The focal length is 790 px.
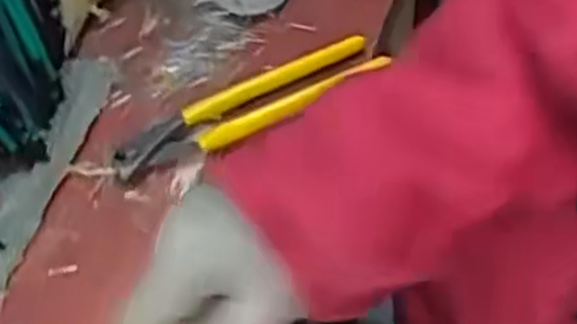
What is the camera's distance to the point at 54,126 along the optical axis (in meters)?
0.550

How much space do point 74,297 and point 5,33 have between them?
7.07 inches

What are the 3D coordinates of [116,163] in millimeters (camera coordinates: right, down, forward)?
(-113, 1, 520)

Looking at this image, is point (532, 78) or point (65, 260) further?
point (65, 260)

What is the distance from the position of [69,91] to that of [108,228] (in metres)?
0.127

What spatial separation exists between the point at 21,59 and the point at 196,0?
0.153m

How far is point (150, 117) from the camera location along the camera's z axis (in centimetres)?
54.7

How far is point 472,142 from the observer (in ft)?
1.066

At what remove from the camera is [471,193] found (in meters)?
0.336

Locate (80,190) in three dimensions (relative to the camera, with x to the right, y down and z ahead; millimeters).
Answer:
(-137, 19, 519)

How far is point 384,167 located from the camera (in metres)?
0.325

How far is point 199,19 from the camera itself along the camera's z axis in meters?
0.603

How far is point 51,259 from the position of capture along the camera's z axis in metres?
0.487

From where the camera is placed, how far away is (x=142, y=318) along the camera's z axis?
0.335 m

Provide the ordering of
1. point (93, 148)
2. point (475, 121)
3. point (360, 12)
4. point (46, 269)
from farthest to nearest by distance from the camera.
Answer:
point (360, 12) > point (93, 148) > point (46, 269) > point (475, 121)

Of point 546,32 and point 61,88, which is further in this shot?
point 61,88

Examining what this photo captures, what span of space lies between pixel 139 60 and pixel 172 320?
290mm

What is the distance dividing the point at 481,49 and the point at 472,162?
4.9cm

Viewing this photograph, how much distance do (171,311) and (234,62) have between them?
0.905 ft

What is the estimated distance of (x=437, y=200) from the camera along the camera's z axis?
13.14 inches

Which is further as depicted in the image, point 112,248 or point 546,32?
point 112,248

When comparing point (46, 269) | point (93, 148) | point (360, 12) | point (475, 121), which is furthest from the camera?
point (360, 12)

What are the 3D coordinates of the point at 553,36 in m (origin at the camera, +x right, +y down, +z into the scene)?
(0.113, -0.054, 0.341)
